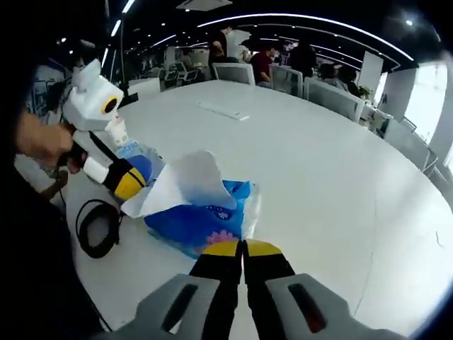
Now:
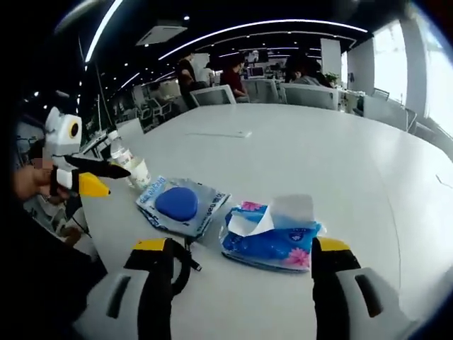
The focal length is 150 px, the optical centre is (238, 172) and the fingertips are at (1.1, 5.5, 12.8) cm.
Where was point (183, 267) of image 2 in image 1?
[109, 234]
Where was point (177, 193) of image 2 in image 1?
[138, 160]
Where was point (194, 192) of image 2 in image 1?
[152, 164]
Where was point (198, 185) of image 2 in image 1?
[158, 158]
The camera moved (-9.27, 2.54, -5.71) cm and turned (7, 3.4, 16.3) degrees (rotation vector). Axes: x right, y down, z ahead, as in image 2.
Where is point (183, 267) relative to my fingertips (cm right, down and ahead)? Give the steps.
In image 1: (109, 234)
Lens distortion: too large to triangulate
Depth by eye: about 19.2 cm
Right of the camera: about -8.8 cm
Down from the camera: about 15.2 cm
Offset = (right, down, depth) - fingertips = (-8.8, 15.2, 19.2) - (1.1, 5.5, 12.8) = (-9.9, 9.7, 6.4) cm
Between the fingers? no
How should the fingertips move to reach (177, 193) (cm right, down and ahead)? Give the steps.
In image 1: (138, 160)
Lens distortion: too large to triangulate
Depth by eye: about 32.7 cm
Right of the camera: about -14.3 cm
Down from the camera: about 4.7 cm
Offset = (right, down, depth) - fingertips = (-14.3, 4.7, 32.7) - (1.1, 5.5, 12.8) = (-15.4, -0.8, 19.9) cm
Between the fingers? no
